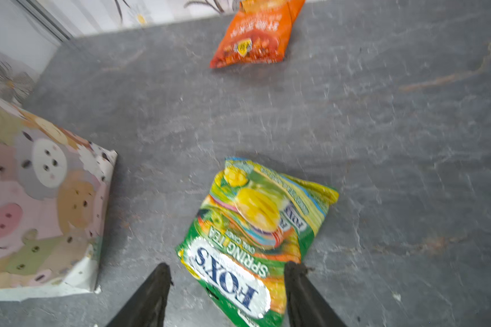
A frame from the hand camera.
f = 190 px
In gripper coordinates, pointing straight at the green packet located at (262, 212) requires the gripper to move down.
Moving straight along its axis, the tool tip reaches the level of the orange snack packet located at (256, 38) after 28 cm.
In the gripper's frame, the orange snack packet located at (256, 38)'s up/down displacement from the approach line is 11 cm up.
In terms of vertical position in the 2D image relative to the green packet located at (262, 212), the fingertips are further down.
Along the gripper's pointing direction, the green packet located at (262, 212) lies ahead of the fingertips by 8 cm.
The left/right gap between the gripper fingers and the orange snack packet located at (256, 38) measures 5 cm to the right.
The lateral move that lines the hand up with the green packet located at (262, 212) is 4 cm to the right.
